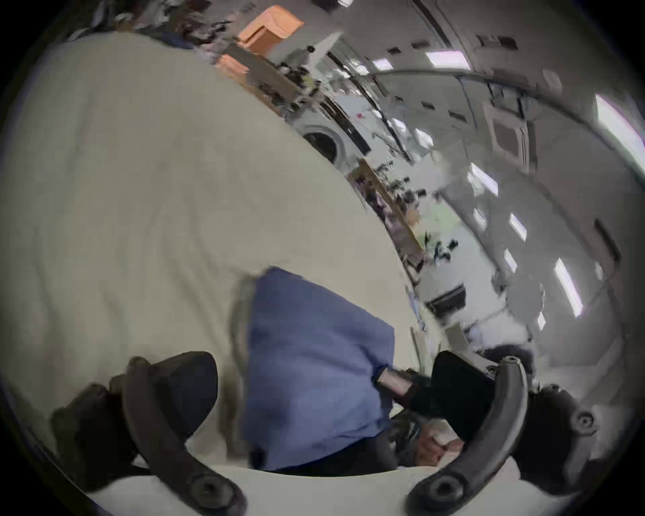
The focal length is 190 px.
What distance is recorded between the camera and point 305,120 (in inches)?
45.30

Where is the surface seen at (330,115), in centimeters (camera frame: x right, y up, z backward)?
(5.5, 102.9, -112.2)

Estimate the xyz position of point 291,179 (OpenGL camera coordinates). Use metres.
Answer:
(-0.072, 0.181, -0.413)

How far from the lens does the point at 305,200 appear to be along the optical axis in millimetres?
411

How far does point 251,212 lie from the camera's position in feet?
0.80

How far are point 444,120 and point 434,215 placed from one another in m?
5.67

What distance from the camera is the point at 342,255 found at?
16.74 inches

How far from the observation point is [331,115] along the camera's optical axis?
112.3 cm

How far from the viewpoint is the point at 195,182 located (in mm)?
181

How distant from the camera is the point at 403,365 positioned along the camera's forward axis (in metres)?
0.42

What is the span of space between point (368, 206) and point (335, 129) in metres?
0.66

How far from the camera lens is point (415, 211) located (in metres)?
2.60

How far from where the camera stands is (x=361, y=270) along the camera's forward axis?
1.558 ft

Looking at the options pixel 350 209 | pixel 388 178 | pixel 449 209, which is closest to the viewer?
pixel 350 209

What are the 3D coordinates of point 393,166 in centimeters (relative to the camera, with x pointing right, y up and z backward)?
(265.6, 346.6, -638.4)

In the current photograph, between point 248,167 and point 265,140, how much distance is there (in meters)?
0.18

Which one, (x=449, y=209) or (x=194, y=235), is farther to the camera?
(x=449, y=209)

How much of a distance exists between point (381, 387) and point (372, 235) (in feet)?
2.21

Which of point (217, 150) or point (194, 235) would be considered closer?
point (194, 235)

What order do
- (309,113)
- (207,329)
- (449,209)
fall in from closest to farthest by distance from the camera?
(207,329) < (309,113) < (449,209)

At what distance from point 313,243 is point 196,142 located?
10.29 inches

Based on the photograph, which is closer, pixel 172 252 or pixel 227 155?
pixel 172 252

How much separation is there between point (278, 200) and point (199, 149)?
160 millimetres
